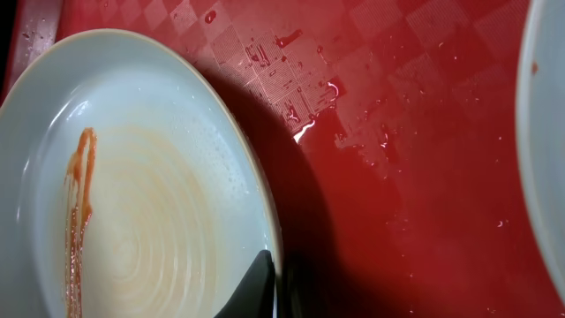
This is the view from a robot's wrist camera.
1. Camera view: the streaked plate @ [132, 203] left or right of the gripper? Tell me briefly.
Going by the photo, left.
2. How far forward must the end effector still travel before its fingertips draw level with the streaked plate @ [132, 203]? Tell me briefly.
1.3 in or so.
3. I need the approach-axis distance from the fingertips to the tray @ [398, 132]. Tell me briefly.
Around 0.4 in to go.
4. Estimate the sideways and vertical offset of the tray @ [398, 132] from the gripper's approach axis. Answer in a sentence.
It's 1.4 in right and 1.7 in up in the gripper's frame.
